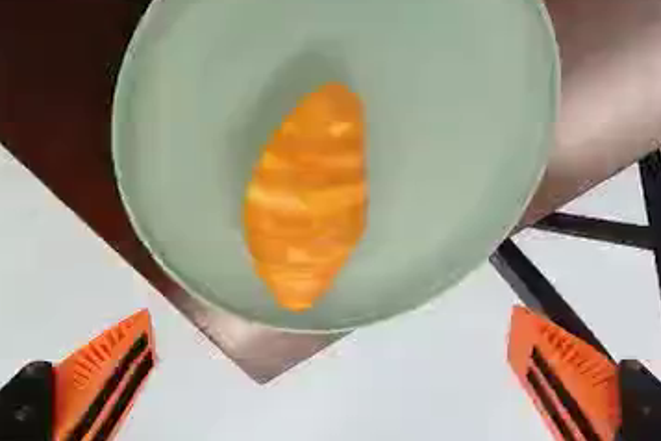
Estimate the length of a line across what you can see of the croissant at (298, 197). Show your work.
Physical size ≈ 6.5 cm
Endpoints: (245, 197), (365, 197)
Size in pixels = 365 − 245 = 120 px
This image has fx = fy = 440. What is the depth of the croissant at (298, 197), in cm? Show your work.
Depth = focal length × physical size / size in pixels = 440 × 6.5 / 120 = 23.8 cm
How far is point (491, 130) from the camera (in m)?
0.276
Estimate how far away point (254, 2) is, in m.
0.211
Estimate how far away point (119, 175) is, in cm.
22.2
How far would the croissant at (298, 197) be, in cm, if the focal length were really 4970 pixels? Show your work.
Depth = focal length × physical size / size in pixels = 4970 × 6.5 / 120 = 269.2 cm
